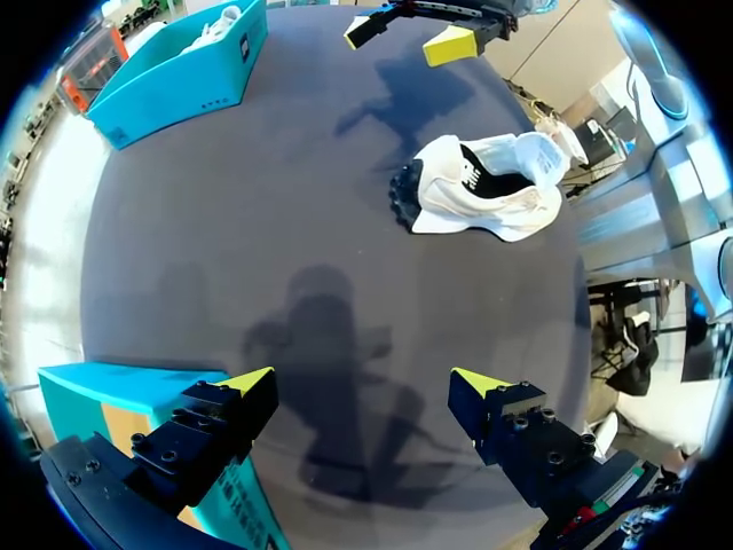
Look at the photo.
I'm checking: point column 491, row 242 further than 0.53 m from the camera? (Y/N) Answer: N.
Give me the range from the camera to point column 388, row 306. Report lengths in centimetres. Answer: I'd say 27.4 cm.
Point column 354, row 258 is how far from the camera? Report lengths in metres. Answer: Estimated at 0.276 m.
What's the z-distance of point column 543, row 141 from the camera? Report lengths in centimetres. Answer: 17.4 cm, roughly.
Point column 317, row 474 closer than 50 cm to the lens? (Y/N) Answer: Y.
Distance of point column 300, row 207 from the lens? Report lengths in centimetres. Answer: It's 27.5 cm away.
